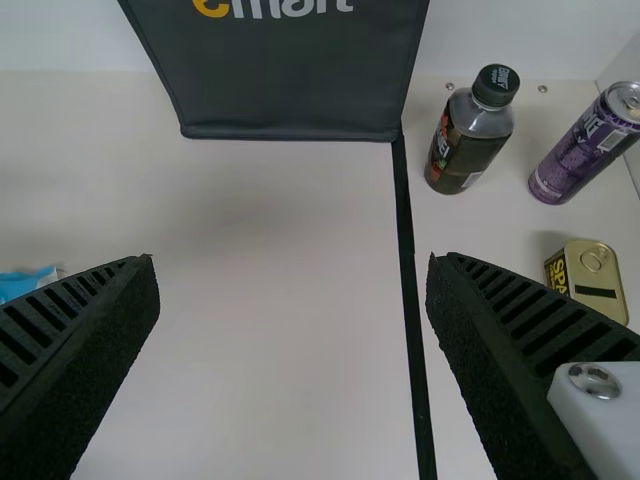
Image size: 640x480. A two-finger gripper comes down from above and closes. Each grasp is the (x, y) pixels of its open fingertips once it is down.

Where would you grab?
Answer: [[446, 91], [526, 118]]

